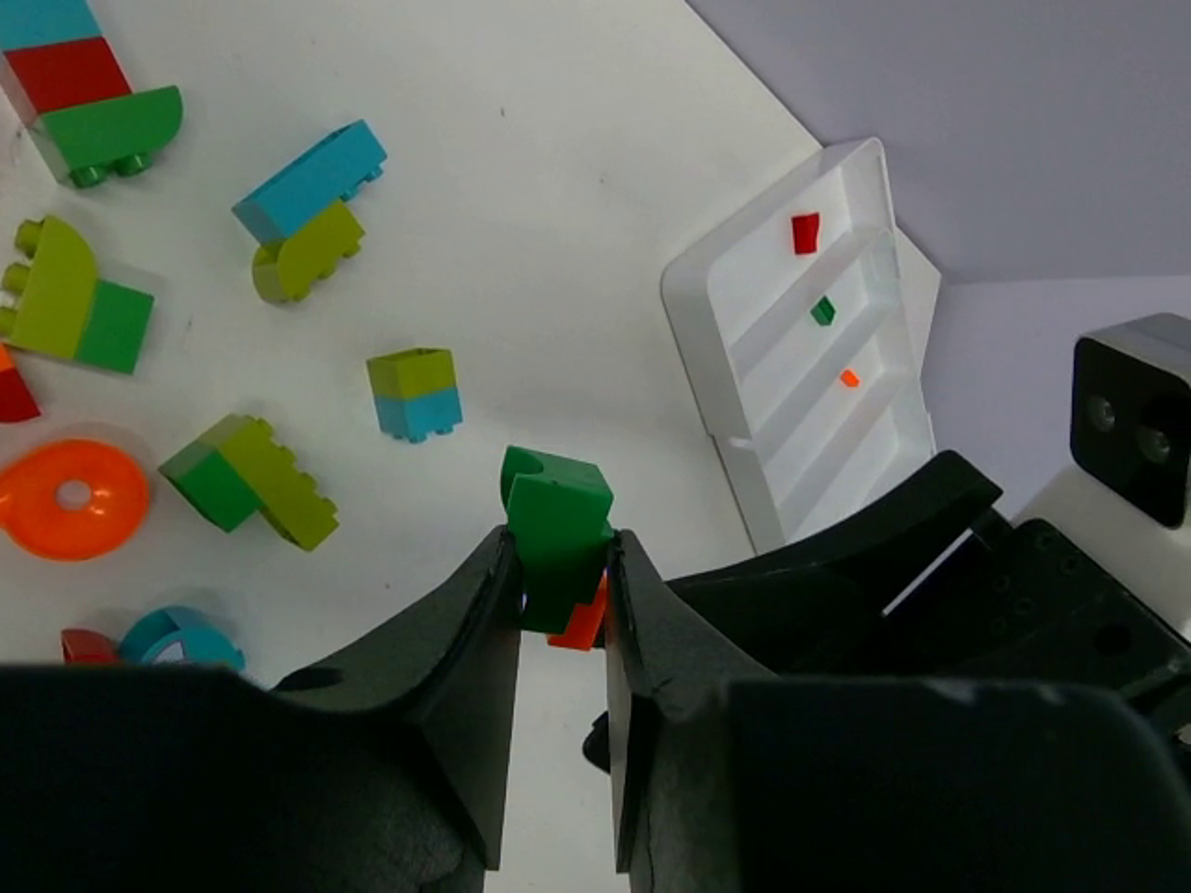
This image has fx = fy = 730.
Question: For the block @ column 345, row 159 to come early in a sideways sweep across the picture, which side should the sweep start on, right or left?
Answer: left

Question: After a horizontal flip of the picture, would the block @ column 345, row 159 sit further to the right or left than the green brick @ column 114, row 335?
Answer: left

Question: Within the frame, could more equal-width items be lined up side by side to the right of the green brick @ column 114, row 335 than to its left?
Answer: yes

